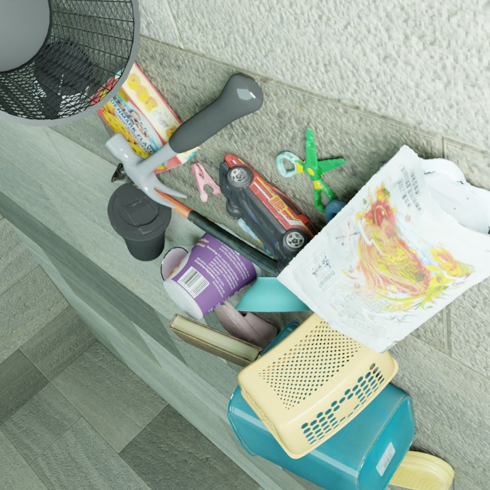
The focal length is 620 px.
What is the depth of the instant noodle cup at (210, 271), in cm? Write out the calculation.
Opposite edges: (170, 298), (235, 250)
Physical span ≈ 12.8 cm
Span in pixels = √((235 − 170)² + (298 − 250)²) = 81 px
Depth = focal length × physical span ÷ span in pixels = 620 × 12.8 ÷ 81 = 98.0 cm
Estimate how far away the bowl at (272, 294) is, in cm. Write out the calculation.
Opposite edges: (235, 306), (308, 307)
Physical span ≈ 10.6 cm
Span in pixels = √((308 − 235)² + (307 − 306)²) = 73 px
Depth = focal length × physical span ÷ span in pixels = 620 × 10.6 ÷ 73 = 90.0 cm
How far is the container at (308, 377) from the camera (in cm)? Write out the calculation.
Opposite edges: (276, 440), (388, 351)
Physical span ≈ 18.8 cm
Span in pixels = √((388 − 276)² + (440 − 351)²) = 143 px
Depth = focal length × physical span ÷ span in pixels = 620 × 18.8 ÷ 143 = 81.5 cm
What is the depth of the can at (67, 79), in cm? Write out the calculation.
Opposite edges: (63, 40), (63, 117)
Physical span ≈ 11.6 cm
Span in pixels = 117 − 40 = 77 px
Depth = focal length × physical span ÷ span in pixels = 620 × 11.6 ÷ 77 = 93.4 cm
